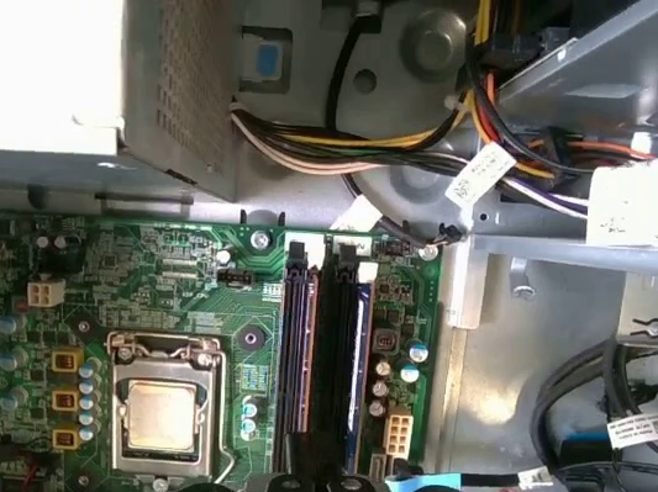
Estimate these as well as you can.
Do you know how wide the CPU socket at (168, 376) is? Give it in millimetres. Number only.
48
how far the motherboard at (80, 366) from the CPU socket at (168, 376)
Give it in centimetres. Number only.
3.9
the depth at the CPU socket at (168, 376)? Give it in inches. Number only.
8.5
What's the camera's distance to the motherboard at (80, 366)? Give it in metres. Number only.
0.213
